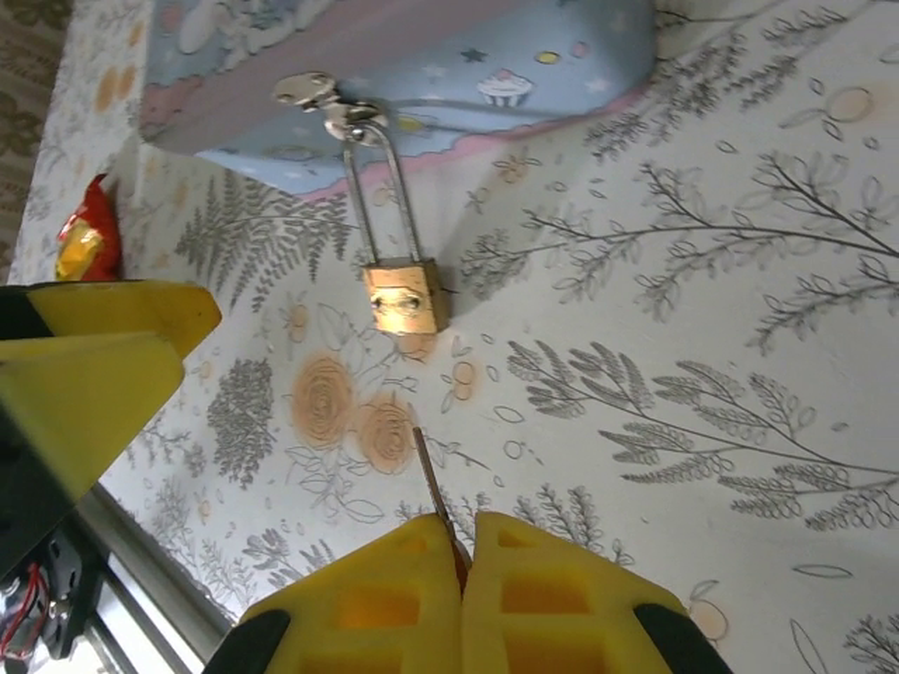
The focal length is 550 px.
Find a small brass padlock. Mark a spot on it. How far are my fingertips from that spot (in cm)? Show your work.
Where the fingertips would meet: at (460, 545), depth ~ 9.3 cm
Small brass padlock: at (408, 298), depth ~ 19.0 cm
Ahead = object depth - fingertip depth = 19.0 - 9.3 = 9.7 cm
Right of the fingertips ~ -1.7 cm
Down from the fingertips ~ -4.9 cm
Distance = sqrt(ahead**2 + right**2 + down**2) = sqrt(9.7**2 + (-1.7)**2 + (-4.9)**2) = 11.0 cm
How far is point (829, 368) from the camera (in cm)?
12.9
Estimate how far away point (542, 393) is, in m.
0.173
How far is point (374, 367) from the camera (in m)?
0.219
